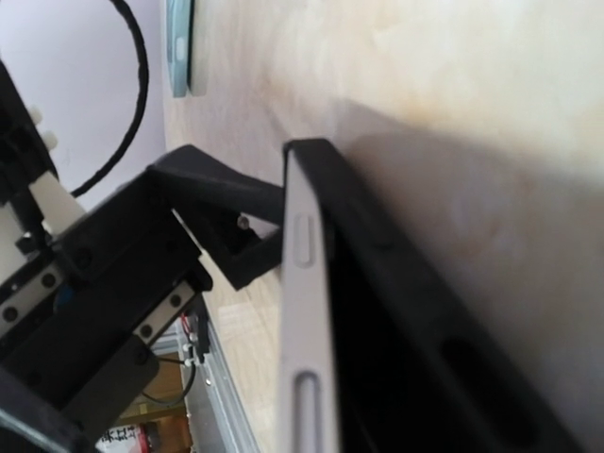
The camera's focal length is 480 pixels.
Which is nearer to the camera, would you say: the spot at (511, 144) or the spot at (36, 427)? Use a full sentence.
In this photo, of the spot at (511, 144) and the spot at (36, 427), the one closer to the camera is the spot at (511, 144).
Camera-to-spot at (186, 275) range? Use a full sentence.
The z-distance from the camera to the spot at (186, 275) is 8.5 inches.
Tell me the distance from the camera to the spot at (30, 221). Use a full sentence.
The picture puts the spot at (30, 221) at a depth of 6.8 inches.
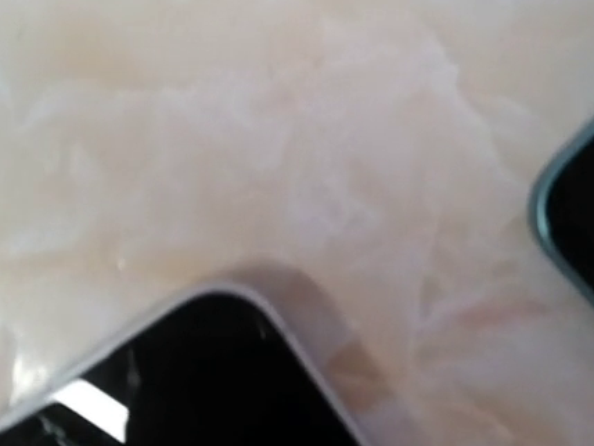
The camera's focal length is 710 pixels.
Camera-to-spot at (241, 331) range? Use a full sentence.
The z-distance from the camera to the spot at (241, 331) is 4.8 inches.
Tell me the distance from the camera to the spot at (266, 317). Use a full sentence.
The picture puts the spot at (266, 317) at a depth of 4.8 inches.
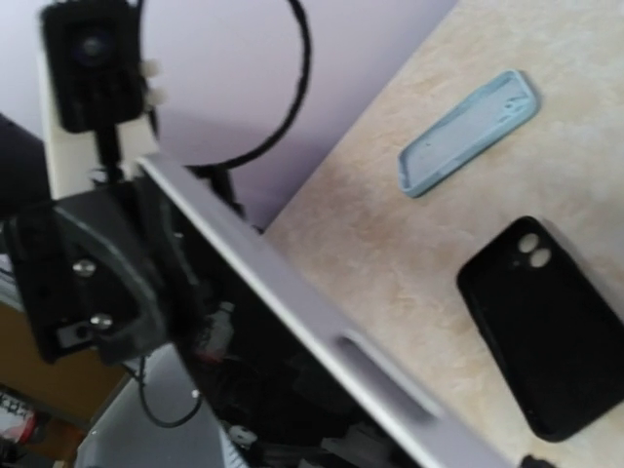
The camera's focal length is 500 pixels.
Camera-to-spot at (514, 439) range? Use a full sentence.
The z-distance from the camera to the spot at (514, 439) is 10.5 inches.
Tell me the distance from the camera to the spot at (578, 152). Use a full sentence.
The picture puts the spot at (578, 152) at a depth of 13.4 inches.
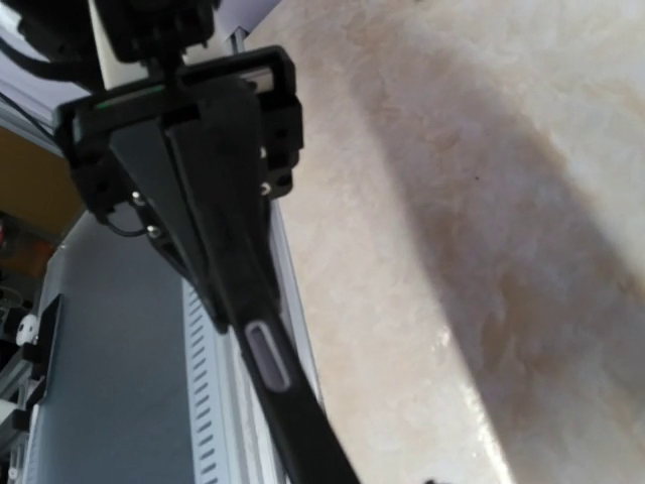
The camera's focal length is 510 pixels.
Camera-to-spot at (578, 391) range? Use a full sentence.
The z-distance from the camera to the spot at (578, 391) is 7.9 inches.
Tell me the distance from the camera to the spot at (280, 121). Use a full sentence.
The picture puts the spot at (280, 121) at a depth of 8.5 inches.
